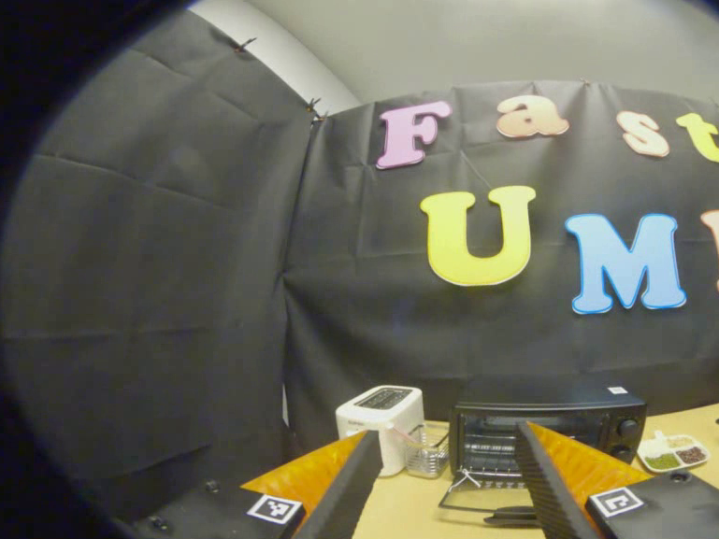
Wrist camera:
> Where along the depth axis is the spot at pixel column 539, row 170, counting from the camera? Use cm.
Looks like 80cm.
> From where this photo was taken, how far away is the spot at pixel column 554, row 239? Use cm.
Looks like 71cm.
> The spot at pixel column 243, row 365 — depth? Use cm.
Depth: 85cm.
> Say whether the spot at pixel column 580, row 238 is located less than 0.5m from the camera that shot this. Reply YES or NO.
NO
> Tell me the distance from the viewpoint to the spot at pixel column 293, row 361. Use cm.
104cm, roughly.
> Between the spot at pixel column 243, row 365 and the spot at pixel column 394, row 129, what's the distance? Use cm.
The distance is about 118cm.
